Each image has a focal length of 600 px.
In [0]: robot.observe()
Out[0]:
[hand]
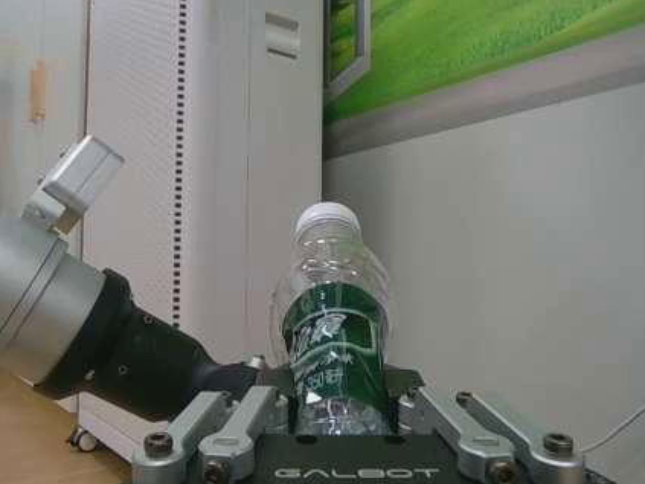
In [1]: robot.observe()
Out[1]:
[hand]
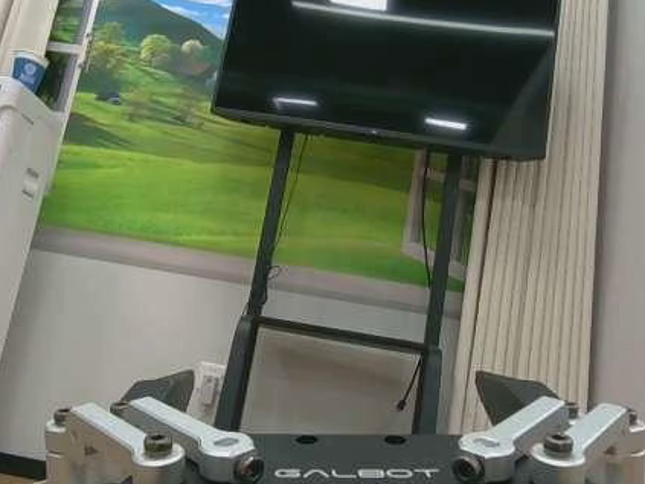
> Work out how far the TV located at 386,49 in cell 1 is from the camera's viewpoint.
1.76m
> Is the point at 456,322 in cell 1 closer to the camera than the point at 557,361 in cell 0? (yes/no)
no
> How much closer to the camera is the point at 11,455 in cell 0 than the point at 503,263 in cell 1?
0.46m
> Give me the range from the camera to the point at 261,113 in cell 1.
1.73m
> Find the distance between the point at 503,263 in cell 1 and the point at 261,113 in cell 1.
0.83m
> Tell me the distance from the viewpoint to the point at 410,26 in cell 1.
1.77m
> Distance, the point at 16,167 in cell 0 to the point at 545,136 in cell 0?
1.71m
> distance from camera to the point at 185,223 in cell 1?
1.92m
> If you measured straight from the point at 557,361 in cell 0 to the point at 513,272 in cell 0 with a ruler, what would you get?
0.16m
